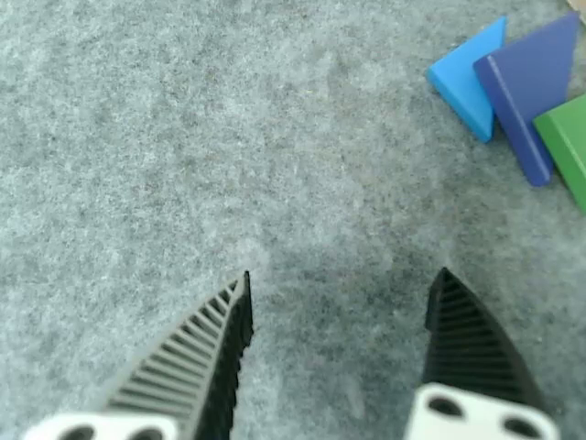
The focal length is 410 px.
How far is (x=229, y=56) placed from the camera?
17.4 centimetres

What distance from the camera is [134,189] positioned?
0.166 metres

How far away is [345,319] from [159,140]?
102mm

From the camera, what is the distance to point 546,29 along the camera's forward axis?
14.0 cm

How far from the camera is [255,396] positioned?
0.140m

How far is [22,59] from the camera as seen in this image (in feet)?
0.628

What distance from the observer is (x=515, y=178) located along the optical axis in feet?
0.473

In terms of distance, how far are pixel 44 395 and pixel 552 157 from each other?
0.641ft

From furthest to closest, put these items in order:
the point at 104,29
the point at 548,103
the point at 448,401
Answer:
the point at 104,29
the point at 548,103
the point at 448,401

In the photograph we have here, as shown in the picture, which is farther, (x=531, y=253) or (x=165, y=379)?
(x=531, y=253)

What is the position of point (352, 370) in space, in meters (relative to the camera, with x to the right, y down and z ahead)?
(0.020, 0.050, 0.137)

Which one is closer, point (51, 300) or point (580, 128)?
point (580, 128)

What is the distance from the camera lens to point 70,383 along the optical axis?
5.97 inches

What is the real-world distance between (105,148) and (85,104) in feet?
0.079

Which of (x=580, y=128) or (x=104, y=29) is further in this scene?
(x=104, y=29)

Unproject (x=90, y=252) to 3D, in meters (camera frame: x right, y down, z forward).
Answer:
(-0.079, 0.013, 0.162)

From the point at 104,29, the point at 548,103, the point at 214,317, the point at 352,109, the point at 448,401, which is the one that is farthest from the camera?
the point at 104,29

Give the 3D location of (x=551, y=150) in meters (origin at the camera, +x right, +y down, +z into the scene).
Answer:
(0.081, -0.021, 0.129)

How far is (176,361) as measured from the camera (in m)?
0.090

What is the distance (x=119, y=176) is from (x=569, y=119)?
6.28 inches

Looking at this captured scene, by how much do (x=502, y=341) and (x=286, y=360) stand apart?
74 millimetres

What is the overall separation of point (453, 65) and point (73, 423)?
0.153 meters

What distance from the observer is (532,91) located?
137 mm
